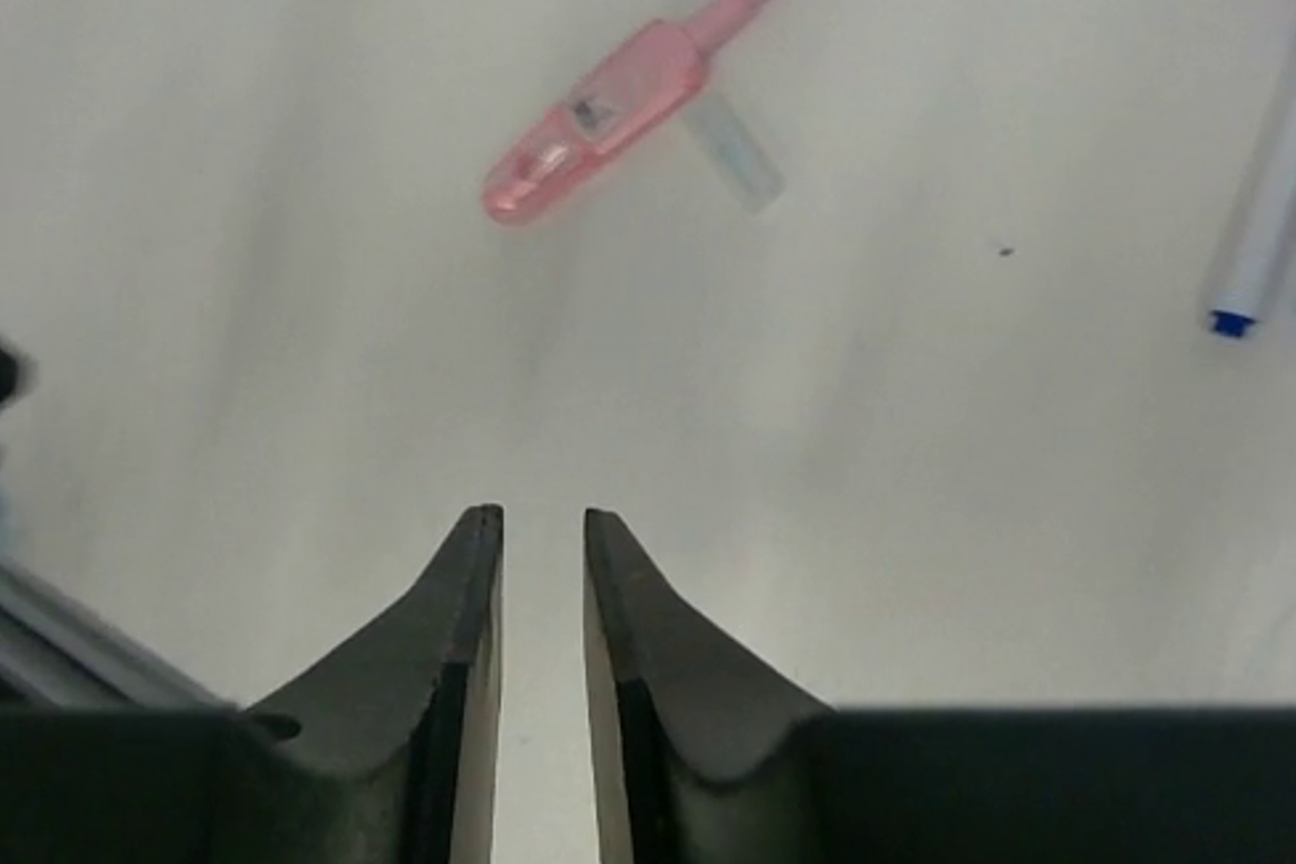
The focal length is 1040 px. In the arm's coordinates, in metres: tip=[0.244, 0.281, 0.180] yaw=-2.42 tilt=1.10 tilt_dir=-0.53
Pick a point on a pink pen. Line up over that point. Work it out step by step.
Pink pen: at (658, 67)
Going straight down, the gripper lands at: (859, 532)
Gap right in the image ≈ -0.049 m
Gap up in the image ≈ 0.142 m
Image right, in the arm's axes = (cos(yaw), sin(yaw)) = (cos(-2.42), sin(-2.42)) = (-0.751, -0.661)
Image up, in the arm's axes = (-sin(yaw), cos(yaw)) = (0.661, -0.751)
Move = gap right × image right + gap up × image up = -0.049 × (-0.751, -0.661) + 0.142 × (0.661, -0.751) = (0.131, -0.074) m
New position = tip + move = (0.244, 0.281) + (0.131, -0.074) = (0.375, 0.207) m
Distance to move = √(0.131² + (-0.074)²) = 0.150 m
Lined up already (within 0.02 m)? 0.150 ≥ 0.02, so no
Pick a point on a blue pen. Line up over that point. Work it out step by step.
Blue pen: at (1270, 226)
Going straight down, the gripper lands at: (859, 532)
Gap right in the image ≈ 0.102 m
Gap up in the image ≈ 0.071 m
Image right, in the arm's axes = (cos(yaw), sin(yaw)) = (cos(-2.42), sin(-2.42)) = (-0.751, -0.661)
Image up, in the arm's axes = (-sin(yaw), cos(yaw)) = (0.661, -0.751)
Move = gap right × image right + gap up × image up = 0.102 × (-0.751, -0.661) + 0.071 × (0.661, -0.751) = (-0.030, -0.121) m
New position = tip + move = (0.244, 0.281) + (-0.030, -0.121) = (0.214, 0.160) m
Distance to move = √((-0.030)² + (-0.121)²) = 0.125 m
Lined up already (within 0.02 m)? 0.125 ≥ 0.02, so no
